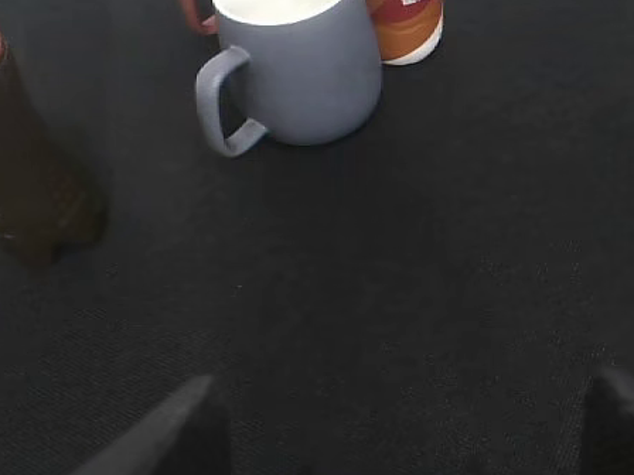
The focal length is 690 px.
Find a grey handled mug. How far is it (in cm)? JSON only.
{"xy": [300, 57], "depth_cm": 22.0}
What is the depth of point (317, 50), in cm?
22.0
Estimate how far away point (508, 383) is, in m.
0.193
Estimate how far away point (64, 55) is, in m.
0.295
